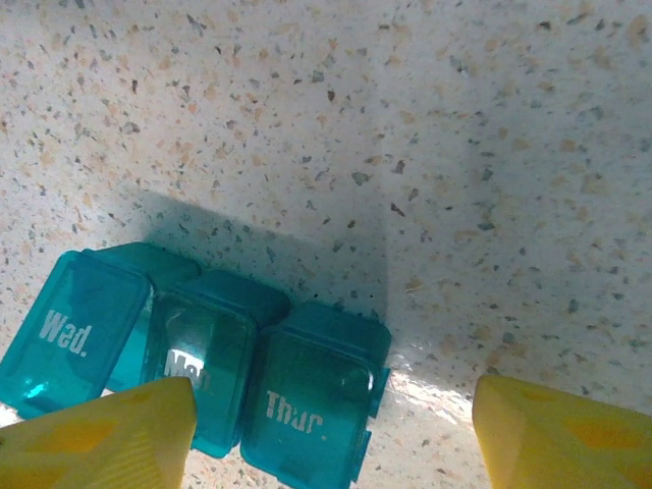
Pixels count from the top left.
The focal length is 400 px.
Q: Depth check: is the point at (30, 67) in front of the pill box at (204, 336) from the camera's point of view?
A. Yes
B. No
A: B.
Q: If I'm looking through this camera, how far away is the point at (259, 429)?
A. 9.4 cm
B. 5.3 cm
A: A.
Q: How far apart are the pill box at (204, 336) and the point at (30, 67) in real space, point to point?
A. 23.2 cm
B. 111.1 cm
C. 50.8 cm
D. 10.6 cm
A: D.
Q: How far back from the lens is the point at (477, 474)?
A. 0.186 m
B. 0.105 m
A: B.
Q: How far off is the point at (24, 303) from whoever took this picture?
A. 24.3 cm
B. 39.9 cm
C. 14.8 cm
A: C.
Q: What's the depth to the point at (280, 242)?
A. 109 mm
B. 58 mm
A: A.
